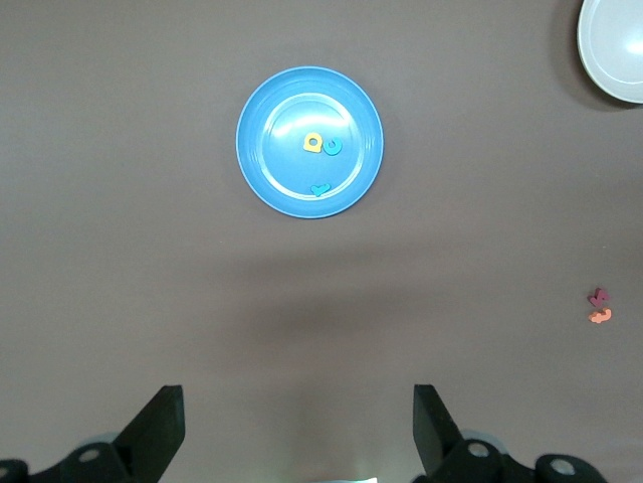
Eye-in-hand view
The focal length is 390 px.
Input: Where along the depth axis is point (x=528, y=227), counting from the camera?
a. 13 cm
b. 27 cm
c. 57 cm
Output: c
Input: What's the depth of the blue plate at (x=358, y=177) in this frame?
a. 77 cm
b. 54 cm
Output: b
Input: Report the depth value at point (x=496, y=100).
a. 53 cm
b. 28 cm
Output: a
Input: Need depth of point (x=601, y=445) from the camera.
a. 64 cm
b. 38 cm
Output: a
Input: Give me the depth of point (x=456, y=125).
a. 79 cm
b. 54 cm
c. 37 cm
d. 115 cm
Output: b
